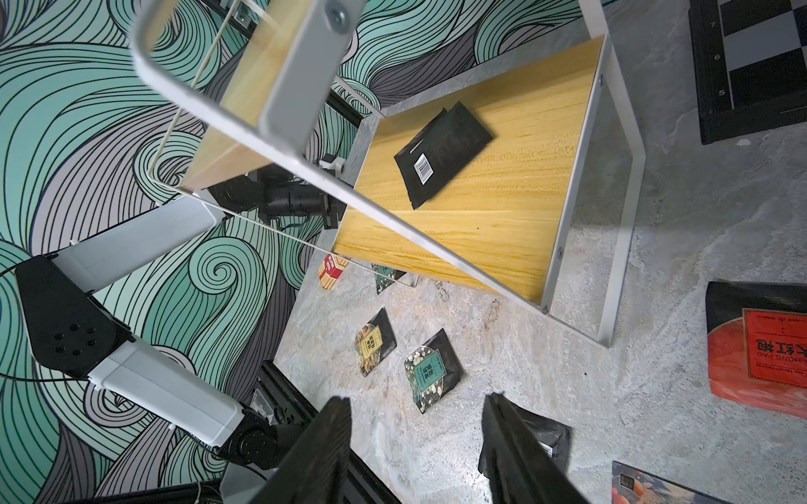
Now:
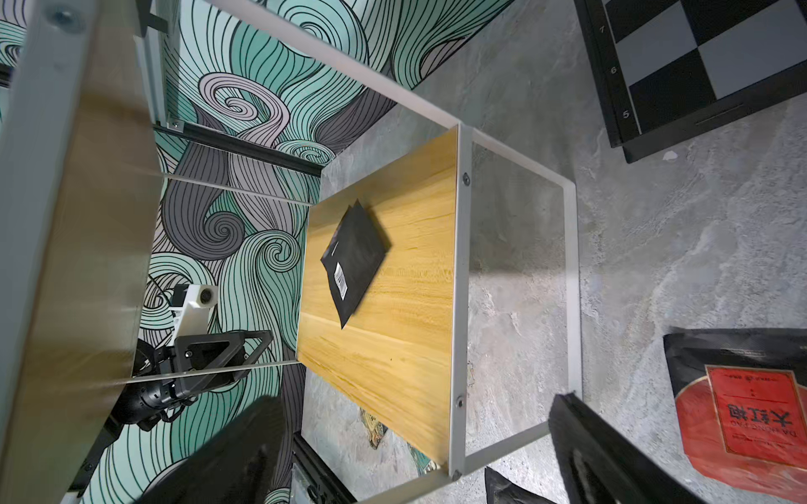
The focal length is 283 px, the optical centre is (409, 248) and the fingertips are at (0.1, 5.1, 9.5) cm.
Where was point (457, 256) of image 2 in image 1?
[584, 135]
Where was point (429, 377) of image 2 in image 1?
[529, 233]
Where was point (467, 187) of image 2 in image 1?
[600, 87]
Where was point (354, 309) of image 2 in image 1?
[433, 194]
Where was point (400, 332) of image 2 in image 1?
[494, 204]
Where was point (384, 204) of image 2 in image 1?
[492, 105]
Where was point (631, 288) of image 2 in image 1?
[683, 245]
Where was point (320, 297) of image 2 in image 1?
[384, 192]
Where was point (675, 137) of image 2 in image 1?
[754, 124]
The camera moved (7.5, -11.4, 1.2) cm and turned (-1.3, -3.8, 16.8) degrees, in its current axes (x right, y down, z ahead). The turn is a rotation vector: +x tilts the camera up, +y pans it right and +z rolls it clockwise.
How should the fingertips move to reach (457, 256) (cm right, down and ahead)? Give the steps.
Same point in image 1: (584, 135)
Lens distortion: small
Without the rotation = (584, 135) rotated by (1.3, 3.8, -16.8) degrees = (569, 72)
Shift in y = 72 − 256 = -184 px
Pixels from centre = 72 − 248 = -176 px
Depth = (focal length × move down − pixels from centre × move ahead) ÷ shift = (283 × (-11.4) − (-176) × 1.2) ÷ (-184) = (-3226.2 − (-211.2)) ÷ (-184) = -3015 ÷ (-184) = 16.4 cm
Right of the camera = (x − centre x) × depth ÷ focal length = (457 − 409) × 16.4 ÷ 283 = 2.8 cm
Down from the camera = (y − centre y) × depth ÷ focal length = (256 − 248) × 16.4 ÷ 283 = 0.5 cm
Offset = (right, down, depth) − fingertips = (2.8, 0.5, 16.4) − (0.1, 5.1, 9.5) = (2.7, -4.6, 6.9) cm
Between the fingers? no
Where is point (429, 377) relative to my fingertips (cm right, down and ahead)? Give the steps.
Same point in image 1: (529, 233)
Lens distortion: small
Without the rotation = (529, 233) rotated by (1.3, 3.8, -16.8) degrees = (541, 188)
Shift in y = 188 − 377 = -189 px
Pixels from centre = 188 − 248 = -60 px
Depth = (focal length × move down − pixels from centre × move ahead) ÷ shift = (283 × (-11.4) − (-60) × 1.2) ÷ (-189) = (-3226.2 − (-72)) ÷ (-189) = -3154.2 ÷ (-189) = 16.7 cm
Right of the camera ≈ 1.2 cm
Down from the camera ≈ 7.1 cm
Offset = (right, down, depth) − fingertips = (1.2, 7.1, 16.7) − (0.1, 5.1, 9.5) = (1.1, 2.0, 7.2) cm
Between the fingers? no
